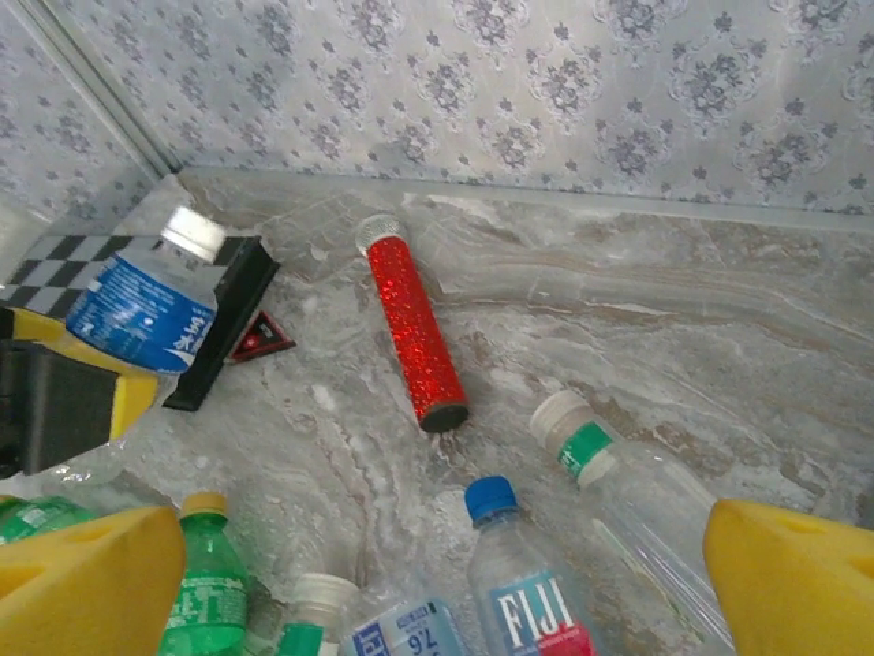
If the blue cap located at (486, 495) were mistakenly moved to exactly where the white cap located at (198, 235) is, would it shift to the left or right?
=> left
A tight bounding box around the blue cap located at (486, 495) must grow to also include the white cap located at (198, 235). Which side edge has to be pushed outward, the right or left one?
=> left
